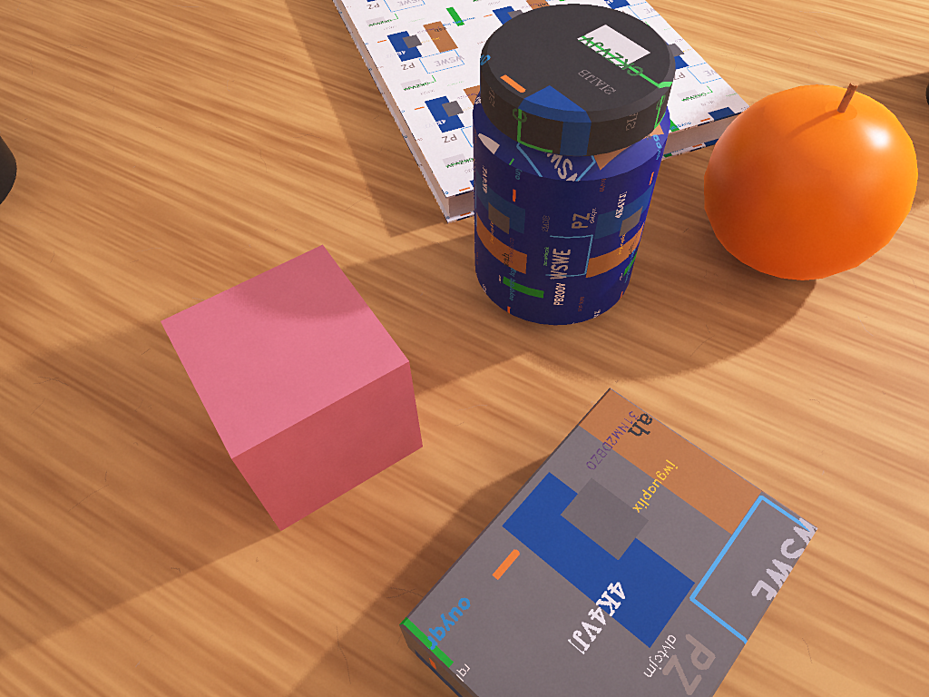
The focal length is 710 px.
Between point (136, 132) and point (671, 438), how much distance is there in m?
0.280

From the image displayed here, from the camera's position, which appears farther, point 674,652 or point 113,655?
point 113,655

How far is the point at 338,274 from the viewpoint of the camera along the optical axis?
0.694 ft

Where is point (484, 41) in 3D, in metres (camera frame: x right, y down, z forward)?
(0.009, -0.149, 0.342)

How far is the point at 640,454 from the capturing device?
0.202m

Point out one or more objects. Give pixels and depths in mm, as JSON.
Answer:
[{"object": "jar", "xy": [566, 158], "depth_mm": 198}]

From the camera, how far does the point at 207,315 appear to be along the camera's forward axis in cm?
20.4

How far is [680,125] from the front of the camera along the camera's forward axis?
303mm

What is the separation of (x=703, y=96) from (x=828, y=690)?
0.783 feet

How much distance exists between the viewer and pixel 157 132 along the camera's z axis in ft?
1.089

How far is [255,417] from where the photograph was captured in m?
0.185

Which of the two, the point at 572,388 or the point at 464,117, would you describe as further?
the point at 464,117

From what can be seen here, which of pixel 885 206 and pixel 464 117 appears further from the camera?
pixel 464 117

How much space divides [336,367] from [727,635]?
12.1cm

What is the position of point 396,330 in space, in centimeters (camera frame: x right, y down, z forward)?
(-2.5, -0.7, 26.4)

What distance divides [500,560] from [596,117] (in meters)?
0.119

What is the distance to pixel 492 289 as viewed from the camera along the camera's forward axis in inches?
10.13

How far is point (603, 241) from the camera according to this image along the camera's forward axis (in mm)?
223
